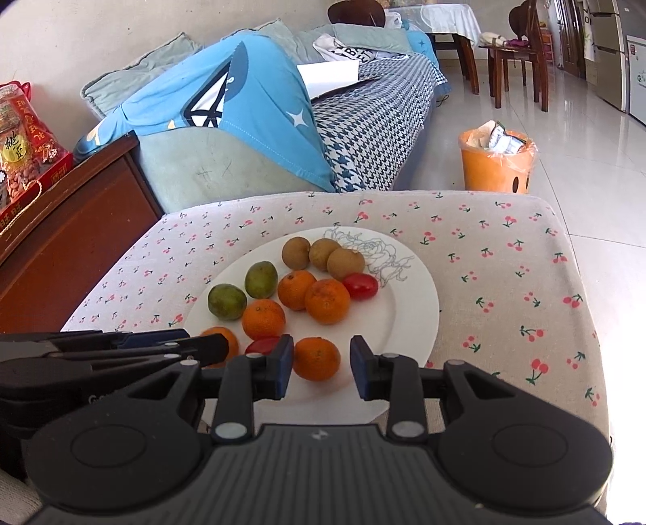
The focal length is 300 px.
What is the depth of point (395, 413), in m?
0.06
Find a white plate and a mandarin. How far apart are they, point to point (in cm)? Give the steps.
White plate: pixel (400, 320), depth ≈ 19.3 cm
Mandarin: pixel (263, 318), depth ≈ 20.7 cm
Difference across the image ≈ 9.3 cm
Depth difference = 20.7 - 19.3 = 1.4 cm
Distance = sqrt(difference across the image^2 + depth difference^2) = sqrt(9.3^2 + 1.4^2) = 9.4 cm
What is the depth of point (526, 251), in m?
0.21
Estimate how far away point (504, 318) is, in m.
0.18
